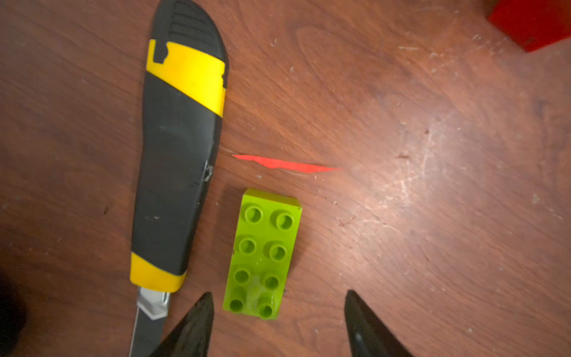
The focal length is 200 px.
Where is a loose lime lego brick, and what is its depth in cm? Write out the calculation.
Pixel: (263, 253)
Edges: (233, 249), (290, 260)
Size in pixels = sqrt((290 - 233)^2 + (260 - 249)^2) = 58 px
Real size ≈ 3.1 cm
Distance from the camera = focal length * real size / size in pixels = 200 * 3.1 / 58 = 10.7 cm
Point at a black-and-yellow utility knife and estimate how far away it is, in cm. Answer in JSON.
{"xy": [179, 154], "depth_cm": 10.4}
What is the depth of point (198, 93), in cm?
9.9
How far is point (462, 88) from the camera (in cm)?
11.6
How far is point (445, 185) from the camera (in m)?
0.125
